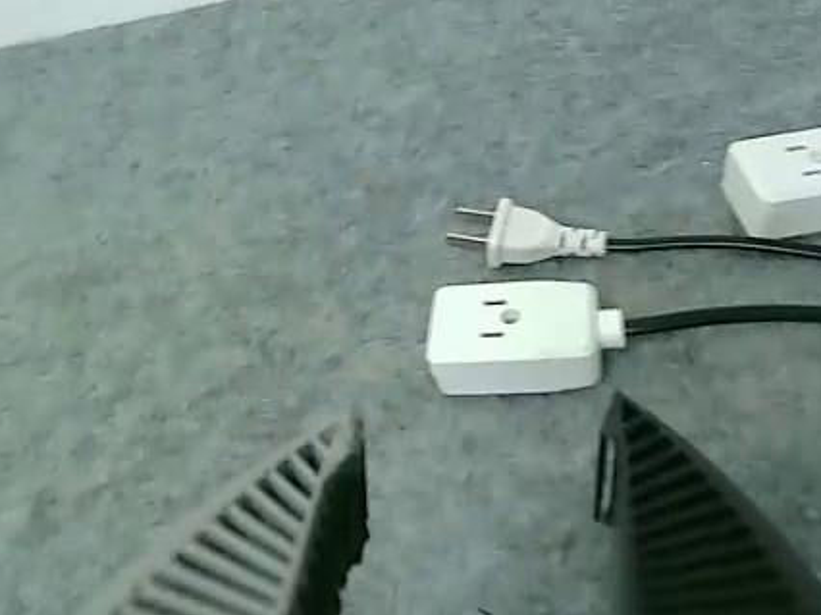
Operator: What's the boxy white socket at <511, 338>'s width (centimeters)? Leave out the unit.
Robot: 3.4
Operator: Can you estimate how long the boxy white socket at <511, 338> is (centimeters)? Leave out the unit.
Robot: 5.9
Operator: So how far is the plug at <511, 228> from the boxy white socket at <511, 338> (centimeters)? Leave out the unit.
Robot: 5.5
Operator: The plug at <511, 228> or the boxy white socket at <511, 338>, which one's closer?
Robot: boxy white socket
